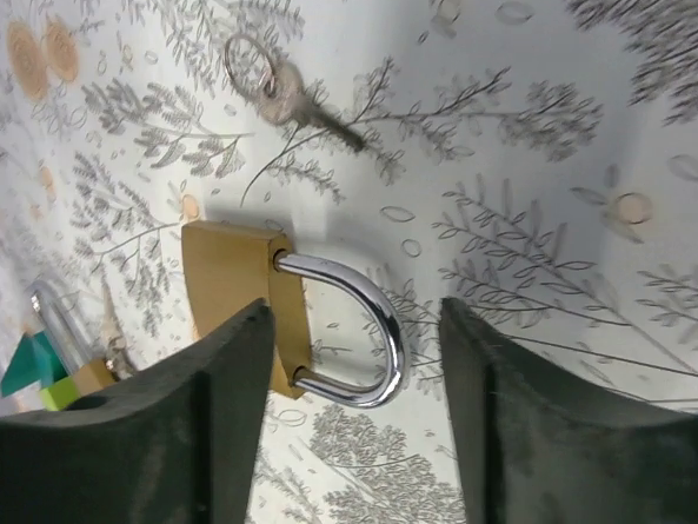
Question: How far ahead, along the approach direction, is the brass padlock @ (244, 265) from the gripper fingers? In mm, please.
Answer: 31 millimeters

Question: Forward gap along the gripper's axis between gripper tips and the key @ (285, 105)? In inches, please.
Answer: 2.4 inches

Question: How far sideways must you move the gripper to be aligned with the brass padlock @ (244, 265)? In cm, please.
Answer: Left 4.0 centimeters

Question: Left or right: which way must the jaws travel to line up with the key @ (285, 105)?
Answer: Left

